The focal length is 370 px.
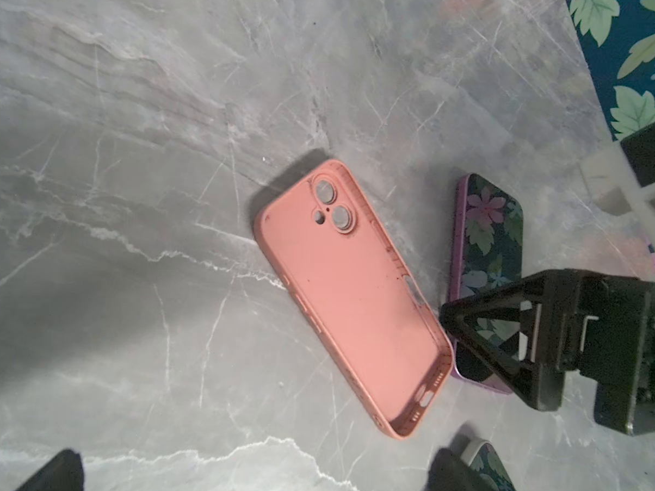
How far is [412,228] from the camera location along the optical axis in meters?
0.273

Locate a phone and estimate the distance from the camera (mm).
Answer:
(489, 227), 311 mm

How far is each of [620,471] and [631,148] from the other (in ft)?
0.979

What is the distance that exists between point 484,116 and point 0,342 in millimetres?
384

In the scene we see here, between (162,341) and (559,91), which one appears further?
(559,91)

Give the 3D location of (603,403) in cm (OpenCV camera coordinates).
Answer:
(12.1, 6.7, 18.9)

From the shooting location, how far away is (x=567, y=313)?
20.1cm

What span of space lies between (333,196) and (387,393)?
11.7 cm

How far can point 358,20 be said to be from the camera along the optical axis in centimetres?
28.3

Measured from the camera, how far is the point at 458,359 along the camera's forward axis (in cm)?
26.6

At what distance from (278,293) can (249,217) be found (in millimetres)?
42

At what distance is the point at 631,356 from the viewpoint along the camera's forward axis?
0.186 meters

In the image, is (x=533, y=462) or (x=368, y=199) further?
(x=533, y=462)

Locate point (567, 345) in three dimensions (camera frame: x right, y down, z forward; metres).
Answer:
(0.113, 0.046, 0.200)

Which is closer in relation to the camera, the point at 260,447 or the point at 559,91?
the point at 260,447

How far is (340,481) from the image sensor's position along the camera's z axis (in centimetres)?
19.6

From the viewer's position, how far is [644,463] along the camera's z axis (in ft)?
1.333

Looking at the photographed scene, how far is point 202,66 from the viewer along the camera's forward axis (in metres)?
0.195
